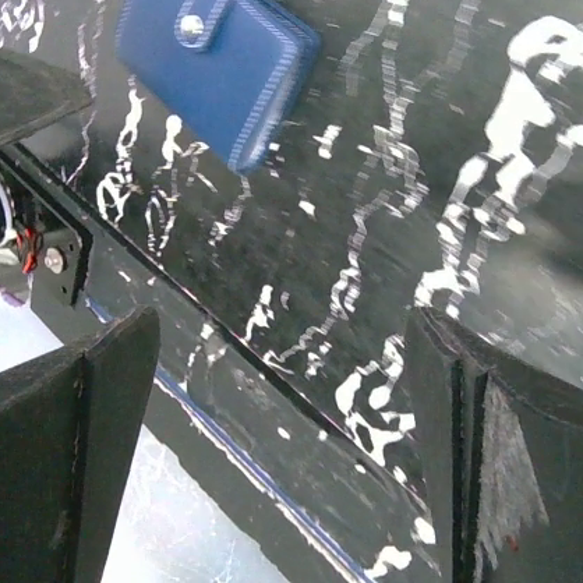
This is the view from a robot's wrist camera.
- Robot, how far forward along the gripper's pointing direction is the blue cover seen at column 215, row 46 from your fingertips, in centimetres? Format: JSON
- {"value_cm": 14.8}
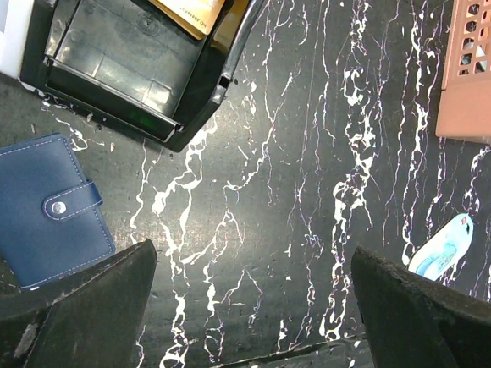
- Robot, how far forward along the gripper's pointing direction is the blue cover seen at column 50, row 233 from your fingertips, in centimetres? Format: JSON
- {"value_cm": 6.3}
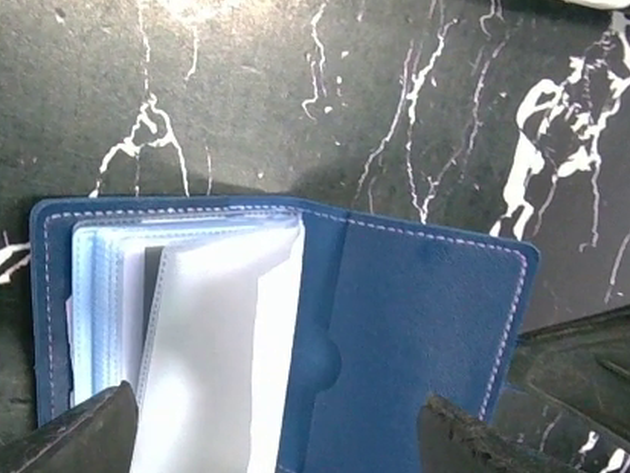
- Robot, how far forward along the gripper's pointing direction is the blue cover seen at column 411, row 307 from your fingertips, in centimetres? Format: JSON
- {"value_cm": 4.3}
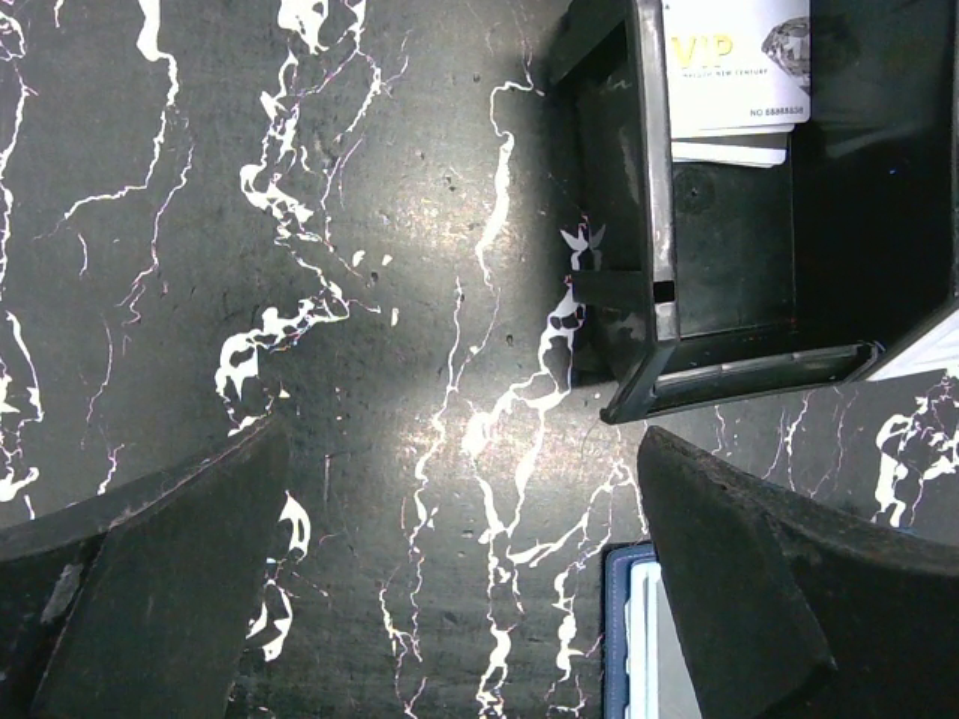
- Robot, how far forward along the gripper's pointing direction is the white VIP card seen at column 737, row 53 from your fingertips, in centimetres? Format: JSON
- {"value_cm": 17.1}
